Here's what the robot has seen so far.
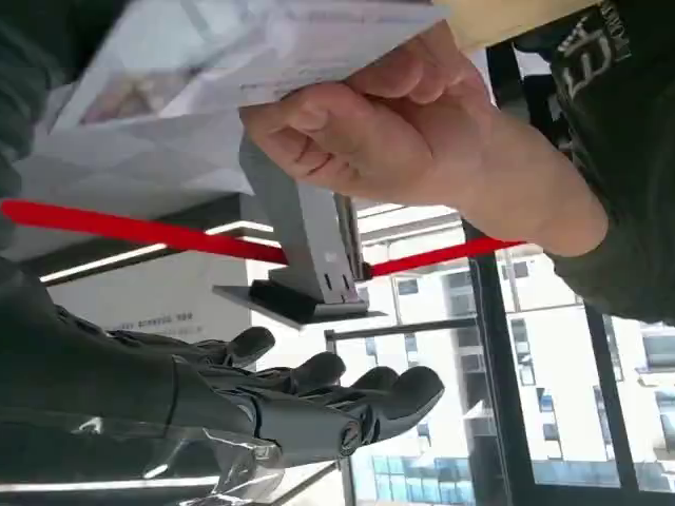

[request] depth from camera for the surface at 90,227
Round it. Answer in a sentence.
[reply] The picture puts the surface at 90,227 at a depth of 0.8 metres.
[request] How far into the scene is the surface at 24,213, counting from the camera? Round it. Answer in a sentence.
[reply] The camera's distance to the surface at 24,213 comes out to 0.7 metres.
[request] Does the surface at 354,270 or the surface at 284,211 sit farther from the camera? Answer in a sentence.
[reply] Of the surface at 354,270 and the surface at 284,211, the one sitting further away is the surface at 354,270.
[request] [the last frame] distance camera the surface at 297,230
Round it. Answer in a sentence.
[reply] Measured from the camera, the surface at 297,230 is 1.2 metres away.
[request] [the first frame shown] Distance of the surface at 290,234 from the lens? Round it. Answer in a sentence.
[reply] The camera's distance to the surface at 290,234 comes out to 1.2 metres.
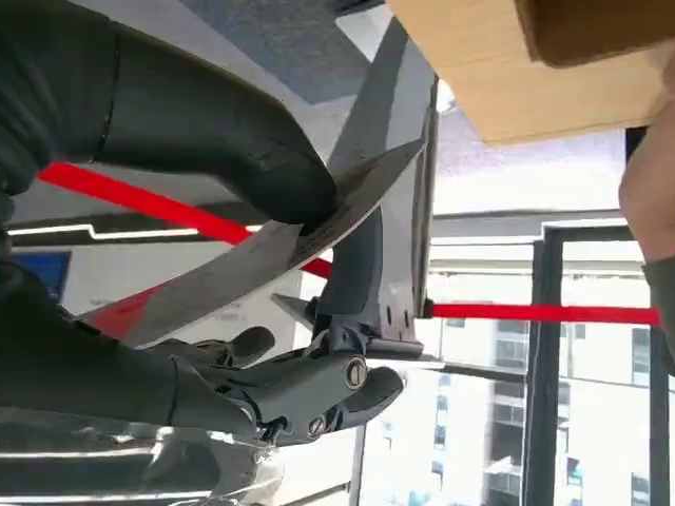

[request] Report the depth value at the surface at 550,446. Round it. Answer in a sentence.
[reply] Measured from the camera, the surface at 550,446 is 2.7 metres away.
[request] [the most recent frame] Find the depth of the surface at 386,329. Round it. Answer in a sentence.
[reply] Looking through the camera, the surface at 386,329 is about 1.1 metres away.
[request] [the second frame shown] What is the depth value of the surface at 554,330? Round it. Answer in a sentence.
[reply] The depth of the surface at 554,330 is 2.8 metres.
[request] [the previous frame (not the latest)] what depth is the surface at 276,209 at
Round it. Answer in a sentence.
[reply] From the look of it, the surface at 276,209 is 1.2 metres from the camera.
